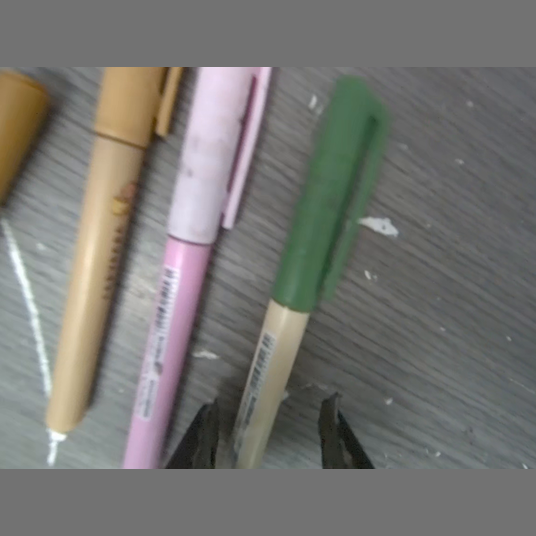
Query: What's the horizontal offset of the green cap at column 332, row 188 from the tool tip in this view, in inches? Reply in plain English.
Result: My estimate is 0.7 in right.
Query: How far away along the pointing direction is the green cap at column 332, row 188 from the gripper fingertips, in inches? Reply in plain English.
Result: Approx. 0.7 in.
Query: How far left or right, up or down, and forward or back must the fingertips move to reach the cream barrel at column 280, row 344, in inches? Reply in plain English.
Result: Head 0.1 in right, 0.9 in up and 0.2 in forward.
